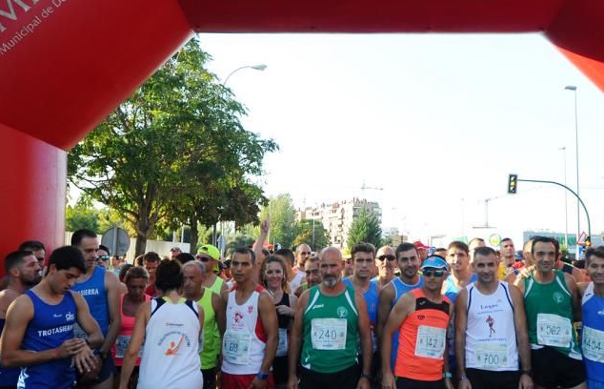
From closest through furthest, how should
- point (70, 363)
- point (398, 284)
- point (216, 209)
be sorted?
1. point (70, 363)
2. point (398, 284)
3. point (216, 209)

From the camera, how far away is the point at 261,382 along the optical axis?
494 cm

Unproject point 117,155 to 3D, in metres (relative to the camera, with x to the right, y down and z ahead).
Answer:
(-4.80, -1.01, 16.33)

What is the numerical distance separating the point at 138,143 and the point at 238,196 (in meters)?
11.3

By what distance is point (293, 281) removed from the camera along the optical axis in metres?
7.88

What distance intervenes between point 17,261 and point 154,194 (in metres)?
13.2

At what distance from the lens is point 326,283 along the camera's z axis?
488 cm

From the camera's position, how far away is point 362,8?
6045 mm

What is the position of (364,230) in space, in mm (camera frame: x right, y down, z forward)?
(7270, 4093, 67323)

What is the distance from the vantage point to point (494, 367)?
15.2 ft

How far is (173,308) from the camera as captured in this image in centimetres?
459

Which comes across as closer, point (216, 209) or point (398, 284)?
point (398, 284)

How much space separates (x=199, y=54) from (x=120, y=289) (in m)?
13.2

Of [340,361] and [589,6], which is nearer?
[340,361]

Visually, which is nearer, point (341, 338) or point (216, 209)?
point (341, 338)

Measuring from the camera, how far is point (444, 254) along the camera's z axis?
866 cm

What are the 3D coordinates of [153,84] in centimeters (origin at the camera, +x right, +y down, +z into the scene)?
(-384, -290, 1622)

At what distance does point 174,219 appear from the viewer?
23287 millimetres

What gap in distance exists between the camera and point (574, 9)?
5.78 m

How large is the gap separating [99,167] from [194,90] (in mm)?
3342

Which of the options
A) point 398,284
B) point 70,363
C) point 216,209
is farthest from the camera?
point 216,209

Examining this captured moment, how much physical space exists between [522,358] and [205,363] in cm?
277

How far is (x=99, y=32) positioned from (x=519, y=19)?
419 cm
